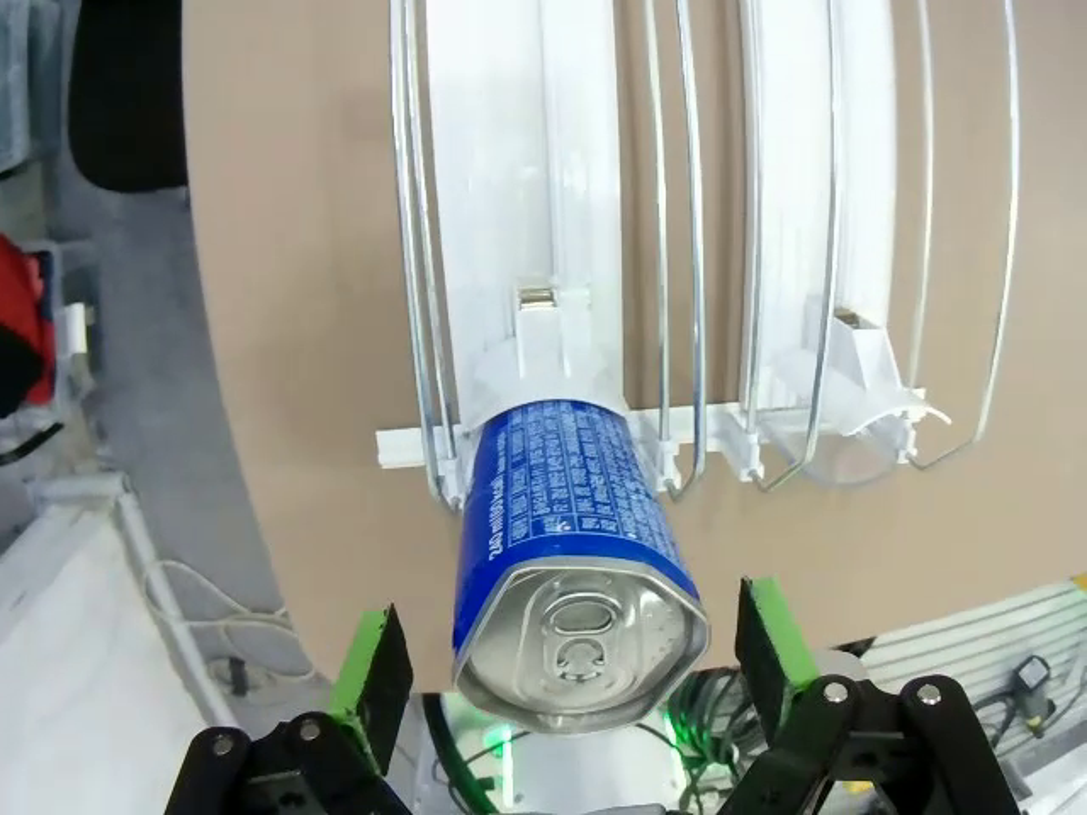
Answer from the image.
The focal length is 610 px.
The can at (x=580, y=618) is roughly 4.6 cm across.
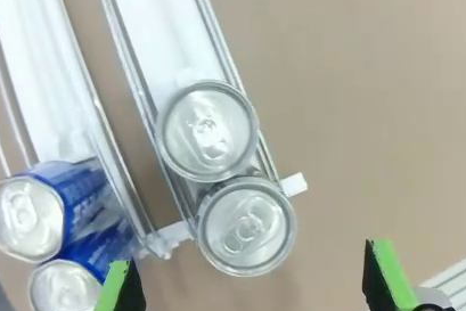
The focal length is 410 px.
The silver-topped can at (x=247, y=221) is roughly 5.4 cm across.
